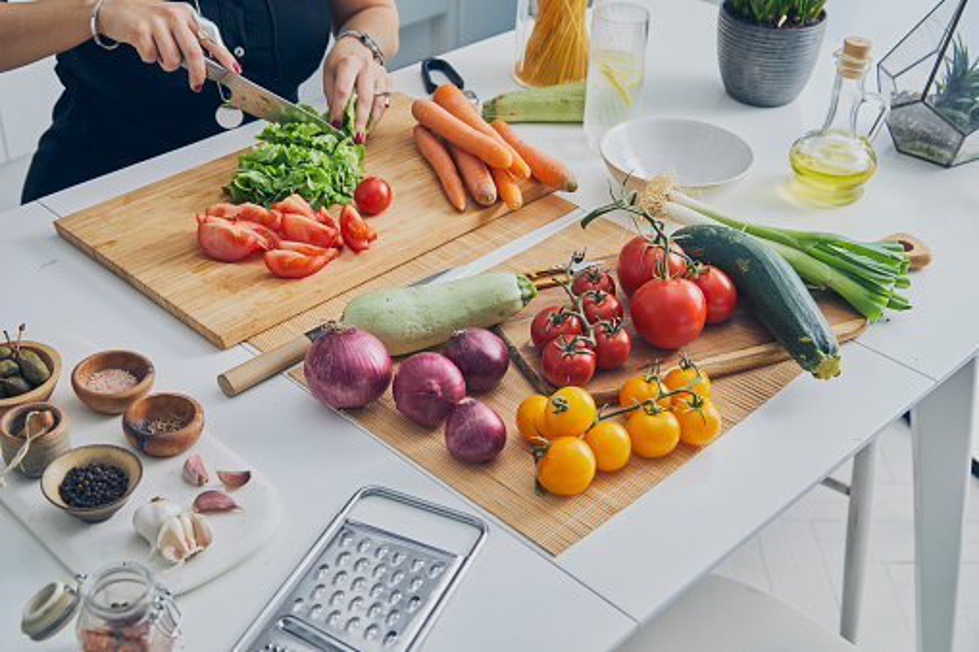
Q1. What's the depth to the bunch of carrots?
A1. 1.47 meters

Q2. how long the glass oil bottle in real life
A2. 0.16 meters

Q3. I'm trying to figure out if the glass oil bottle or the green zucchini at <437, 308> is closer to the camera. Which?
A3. The green zucchini

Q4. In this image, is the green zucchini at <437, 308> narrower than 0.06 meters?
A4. Yes

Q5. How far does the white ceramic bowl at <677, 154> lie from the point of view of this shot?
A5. 1.54 meters

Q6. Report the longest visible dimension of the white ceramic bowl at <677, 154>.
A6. 0.15 meters

